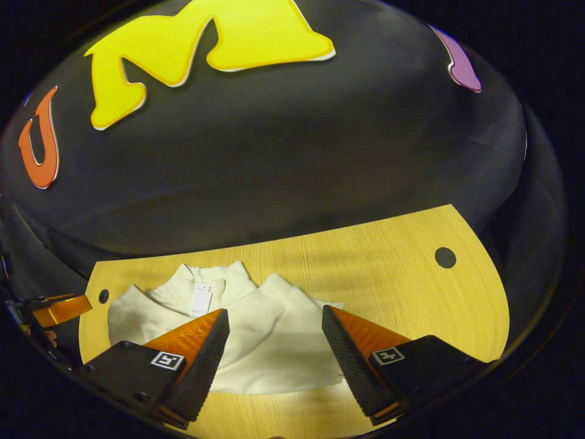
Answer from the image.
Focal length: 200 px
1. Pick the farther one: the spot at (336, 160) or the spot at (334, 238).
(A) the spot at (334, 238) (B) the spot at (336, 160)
(A)
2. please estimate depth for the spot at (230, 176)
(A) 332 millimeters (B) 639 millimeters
(A)
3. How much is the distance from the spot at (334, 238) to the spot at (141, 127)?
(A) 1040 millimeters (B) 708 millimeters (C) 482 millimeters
(C)
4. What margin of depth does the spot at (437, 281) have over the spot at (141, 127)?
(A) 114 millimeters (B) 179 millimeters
(A)
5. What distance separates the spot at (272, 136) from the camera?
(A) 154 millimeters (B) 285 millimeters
(B)
